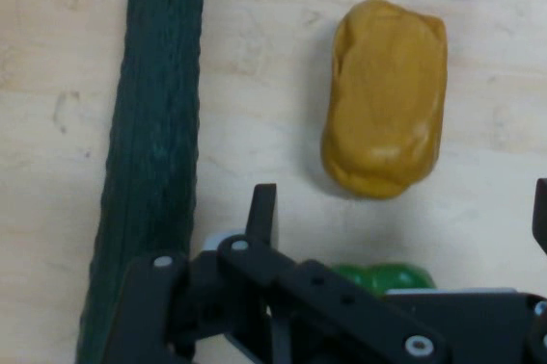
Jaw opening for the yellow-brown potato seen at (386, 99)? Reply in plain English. Edge to edge, the yellow-brown potato seen at (386, 99) spans 0.049 m.
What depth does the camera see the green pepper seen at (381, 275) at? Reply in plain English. Looking through the camera, the green pepper seen at (381, 275) is about 0.222 m away.
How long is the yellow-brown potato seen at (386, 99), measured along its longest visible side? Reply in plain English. The real-world length of the yellow-brown potato seen at (386, 99) comes to approximately 0.086 m.
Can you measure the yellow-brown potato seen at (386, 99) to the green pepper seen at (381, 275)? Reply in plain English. The actual distance between the yellow-brown potato seen at (386, 99) and the green pepper seen at (381, 275) is close to 0.073 m.
